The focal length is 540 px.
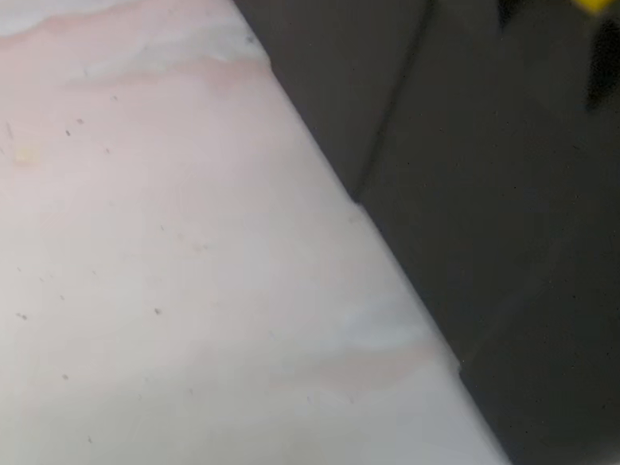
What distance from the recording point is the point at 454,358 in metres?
0.22

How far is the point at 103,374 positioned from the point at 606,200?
153 mm

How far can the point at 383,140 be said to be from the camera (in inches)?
8.82

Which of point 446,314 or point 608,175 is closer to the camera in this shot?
point 608,175

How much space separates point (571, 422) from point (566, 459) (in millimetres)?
17

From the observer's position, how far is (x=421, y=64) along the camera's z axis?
0.19 m

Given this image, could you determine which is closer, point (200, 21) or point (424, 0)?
point (424, 0)

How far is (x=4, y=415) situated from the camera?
0.552 feet

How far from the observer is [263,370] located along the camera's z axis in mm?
202

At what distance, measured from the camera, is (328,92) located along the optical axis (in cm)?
25.4

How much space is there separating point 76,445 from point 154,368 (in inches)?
1.57

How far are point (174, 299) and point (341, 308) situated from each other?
0.07m

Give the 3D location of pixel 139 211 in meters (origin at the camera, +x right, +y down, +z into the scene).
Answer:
(-0.077, -0.010, 0.238)

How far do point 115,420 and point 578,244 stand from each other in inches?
5.59

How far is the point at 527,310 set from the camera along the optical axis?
17.4 centimetres

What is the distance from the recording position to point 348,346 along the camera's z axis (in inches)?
8.48

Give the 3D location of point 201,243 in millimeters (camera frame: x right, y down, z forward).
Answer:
(-47, 4, 233)

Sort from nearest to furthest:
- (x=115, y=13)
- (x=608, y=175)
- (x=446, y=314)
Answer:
(x=608, y=175), (x=446, y=314), (x=115, y=13)

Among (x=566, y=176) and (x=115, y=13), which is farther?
(x=115, y=13)

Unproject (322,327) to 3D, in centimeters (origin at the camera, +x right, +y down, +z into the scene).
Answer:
(0.3, 3.5, 21.9)

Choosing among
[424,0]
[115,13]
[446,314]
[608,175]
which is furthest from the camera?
[115,13]

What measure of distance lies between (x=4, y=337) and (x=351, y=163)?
160 millimetres

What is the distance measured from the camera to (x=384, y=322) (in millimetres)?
225
